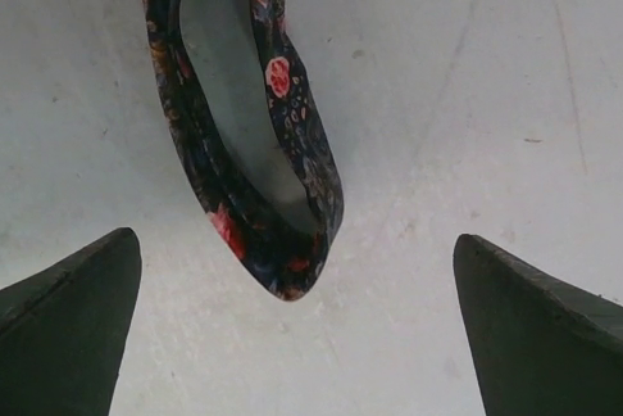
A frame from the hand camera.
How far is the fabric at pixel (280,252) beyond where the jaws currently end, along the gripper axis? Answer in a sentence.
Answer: The fabric at pixel (280,252) lies ahead of the gripper tips, along the gripper axis, by 0.8in.
